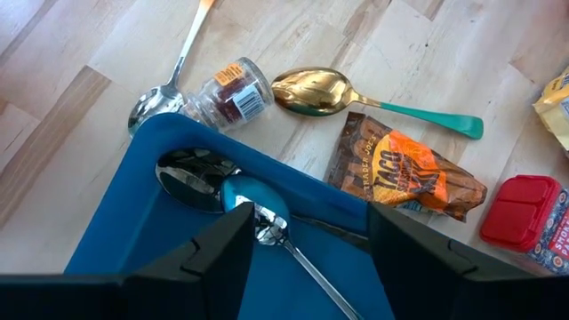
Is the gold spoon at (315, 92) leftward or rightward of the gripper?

right

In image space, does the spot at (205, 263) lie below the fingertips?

yep

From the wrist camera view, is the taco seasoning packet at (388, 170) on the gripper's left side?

nope

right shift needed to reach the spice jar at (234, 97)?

nope

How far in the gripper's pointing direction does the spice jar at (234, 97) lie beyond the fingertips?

3.9 inches

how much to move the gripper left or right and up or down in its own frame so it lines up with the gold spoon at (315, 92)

0.5 inches right and 1.2 inches up

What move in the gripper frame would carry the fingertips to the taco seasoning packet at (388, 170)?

2.8 inches right, 1.2 inches down and 4.7 inches forward

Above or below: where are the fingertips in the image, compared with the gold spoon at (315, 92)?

below

